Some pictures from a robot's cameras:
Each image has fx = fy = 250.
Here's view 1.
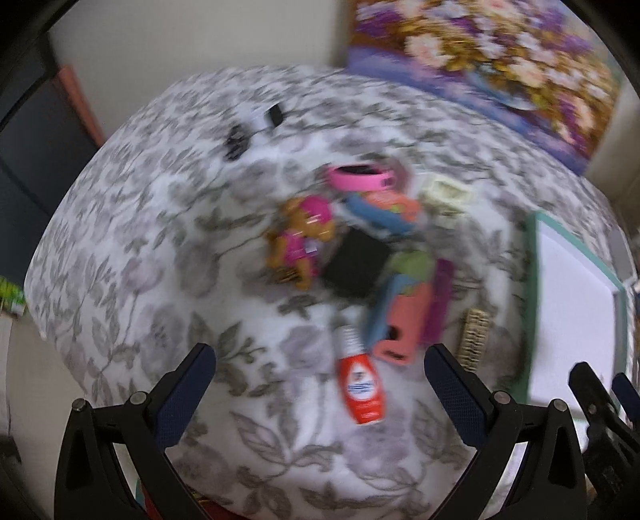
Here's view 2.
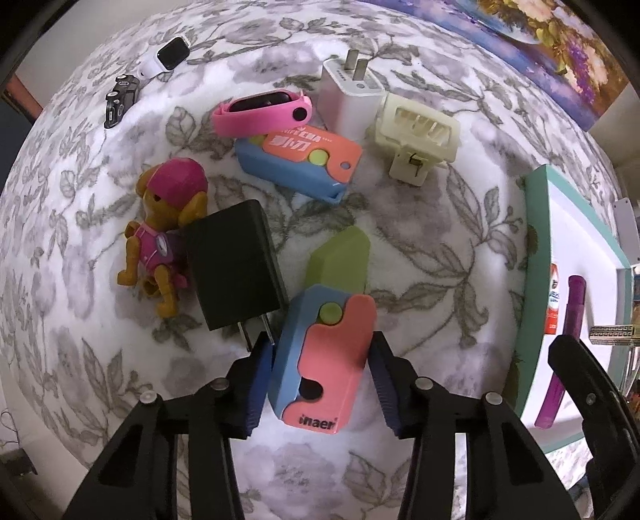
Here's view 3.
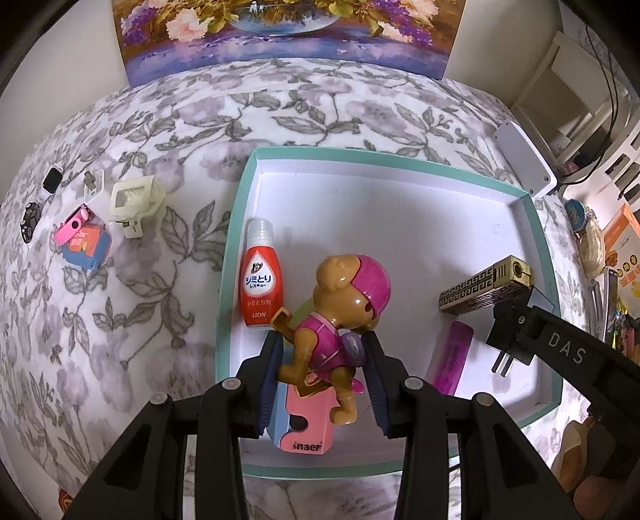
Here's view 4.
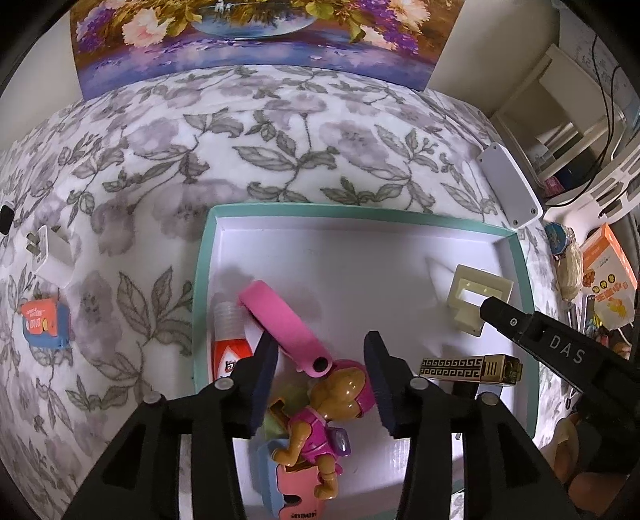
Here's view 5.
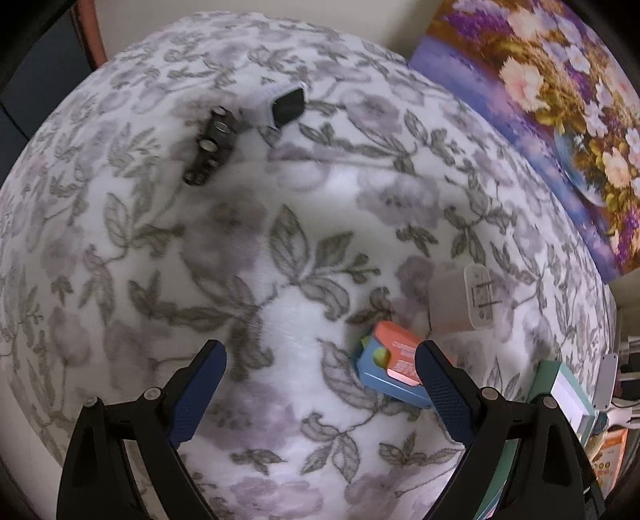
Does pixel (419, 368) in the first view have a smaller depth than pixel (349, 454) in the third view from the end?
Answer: no
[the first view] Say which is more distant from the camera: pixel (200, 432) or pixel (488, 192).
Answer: pixel (488, 192)
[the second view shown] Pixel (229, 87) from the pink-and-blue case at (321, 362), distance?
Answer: 0.207 m
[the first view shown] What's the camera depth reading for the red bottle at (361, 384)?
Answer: 0.158 m
